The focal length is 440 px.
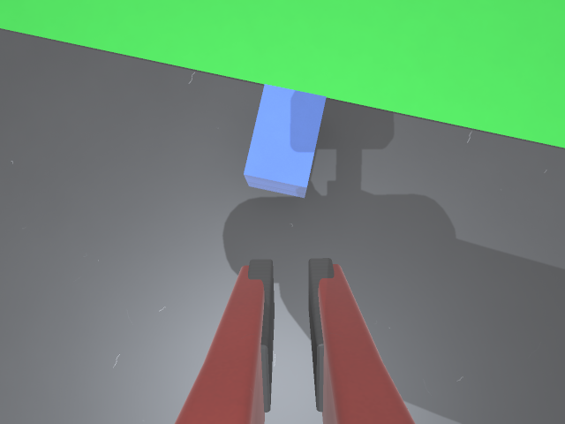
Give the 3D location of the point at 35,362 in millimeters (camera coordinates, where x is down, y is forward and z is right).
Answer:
(99, 292, -162)

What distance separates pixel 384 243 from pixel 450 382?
0.099 m

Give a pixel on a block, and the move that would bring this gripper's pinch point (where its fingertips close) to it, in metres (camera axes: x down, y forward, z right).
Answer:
[284,140], offset (-0.063, 0.154, -0.001)

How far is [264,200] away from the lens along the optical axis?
0.305m

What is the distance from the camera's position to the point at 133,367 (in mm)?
291

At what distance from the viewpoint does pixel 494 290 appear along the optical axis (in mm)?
295

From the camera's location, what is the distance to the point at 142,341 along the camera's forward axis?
0.293m

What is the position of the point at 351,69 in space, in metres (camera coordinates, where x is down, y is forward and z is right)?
(-0.357, 1.110, 0.173)

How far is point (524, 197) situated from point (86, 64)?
322 millimetres

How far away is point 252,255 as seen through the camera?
0.300 metres

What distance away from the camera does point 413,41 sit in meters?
1.118

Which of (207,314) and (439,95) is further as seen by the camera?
(439,95)

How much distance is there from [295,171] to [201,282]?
0.099m

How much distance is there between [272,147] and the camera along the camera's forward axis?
0.271 meters

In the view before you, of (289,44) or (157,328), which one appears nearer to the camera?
(157,328)

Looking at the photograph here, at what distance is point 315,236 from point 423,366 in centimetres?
11.0

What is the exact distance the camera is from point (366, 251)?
0.300 metres
